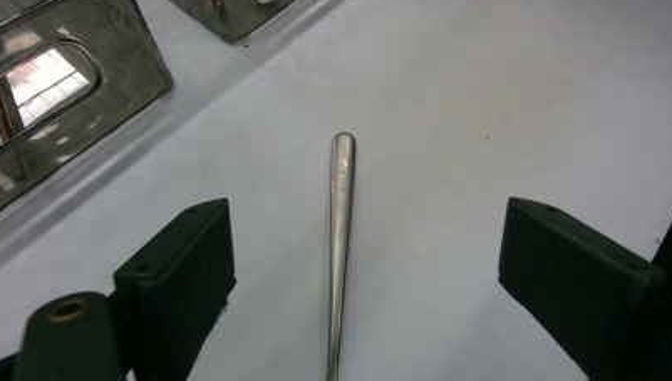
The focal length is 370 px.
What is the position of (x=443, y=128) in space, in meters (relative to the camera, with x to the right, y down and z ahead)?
(0.064, -0.037, 0.218)

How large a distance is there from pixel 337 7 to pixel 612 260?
0.238m

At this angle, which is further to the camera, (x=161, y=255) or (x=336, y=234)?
(x=336, y=234)

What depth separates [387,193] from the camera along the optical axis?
199 millimetres

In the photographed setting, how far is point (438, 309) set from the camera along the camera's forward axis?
175mm

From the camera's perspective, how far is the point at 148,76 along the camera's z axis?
19.7cm

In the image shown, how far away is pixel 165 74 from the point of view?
207mm

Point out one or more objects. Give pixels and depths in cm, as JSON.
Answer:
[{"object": "slim metal utensil handle", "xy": [341, 208], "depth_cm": 19.3}]

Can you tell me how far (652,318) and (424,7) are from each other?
248mm

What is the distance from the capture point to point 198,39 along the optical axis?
0.771 ft

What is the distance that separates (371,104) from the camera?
222 millimetres

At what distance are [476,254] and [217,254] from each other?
14.4 cm

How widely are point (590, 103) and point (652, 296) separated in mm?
216

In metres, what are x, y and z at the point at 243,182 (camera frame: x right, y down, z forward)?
(-0.050, -0.004, 0.197)

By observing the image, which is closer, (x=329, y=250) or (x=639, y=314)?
(x=639, y=314)

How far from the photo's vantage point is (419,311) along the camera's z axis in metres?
0.175

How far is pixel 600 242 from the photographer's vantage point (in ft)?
0.237

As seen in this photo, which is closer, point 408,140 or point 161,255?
point 161,255
